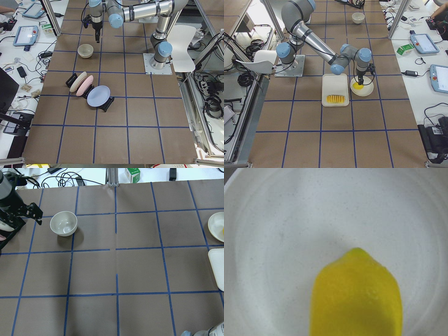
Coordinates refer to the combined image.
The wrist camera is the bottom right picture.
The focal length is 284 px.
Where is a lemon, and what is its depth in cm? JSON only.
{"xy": [355, 320], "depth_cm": 16.2}
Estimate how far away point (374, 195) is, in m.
0.20
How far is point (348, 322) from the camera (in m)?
0.16
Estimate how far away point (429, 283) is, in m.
0.21
